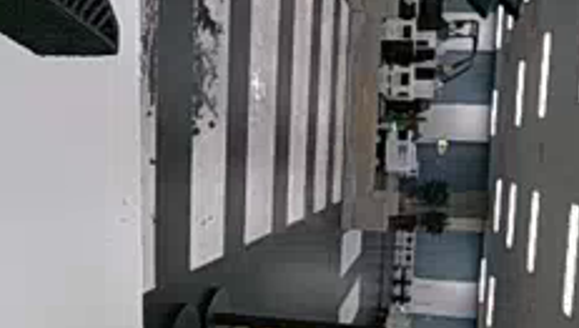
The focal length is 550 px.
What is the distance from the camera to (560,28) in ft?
23.583

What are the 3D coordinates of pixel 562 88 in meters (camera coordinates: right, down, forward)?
(3.508, -0.966, 6.829)

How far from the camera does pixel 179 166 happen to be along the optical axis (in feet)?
7.799

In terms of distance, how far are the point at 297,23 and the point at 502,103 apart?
7969 mm

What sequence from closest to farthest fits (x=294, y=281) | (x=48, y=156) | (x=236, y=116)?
(x=48, y=156) → (x=236, y=116) → (x=294, y=281)

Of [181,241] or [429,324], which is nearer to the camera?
[181,241]

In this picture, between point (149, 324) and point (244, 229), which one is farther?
point (244, 229)

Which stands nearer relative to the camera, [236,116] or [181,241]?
[181,241]

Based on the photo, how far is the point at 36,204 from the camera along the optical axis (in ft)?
1.491

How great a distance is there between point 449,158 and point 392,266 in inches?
107.26

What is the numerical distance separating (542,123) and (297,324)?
6.461 meters

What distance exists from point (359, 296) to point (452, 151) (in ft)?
14.688

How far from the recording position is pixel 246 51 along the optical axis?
10.200 feet

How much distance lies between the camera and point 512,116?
10642 millimetres

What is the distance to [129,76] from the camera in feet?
1.897

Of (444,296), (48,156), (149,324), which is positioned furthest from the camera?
(444,296)

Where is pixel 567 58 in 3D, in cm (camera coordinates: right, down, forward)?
(347.1, -131.3, 665.3)

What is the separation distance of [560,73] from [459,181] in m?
4.894

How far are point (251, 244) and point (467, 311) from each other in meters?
9.524

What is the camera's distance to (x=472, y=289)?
11463 mm

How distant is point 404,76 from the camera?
8.960 meters

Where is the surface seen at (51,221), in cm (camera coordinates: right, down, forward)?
(-20.1, 5.0, 47.2)

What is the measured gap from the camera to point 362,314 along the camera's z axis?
9.213 metres
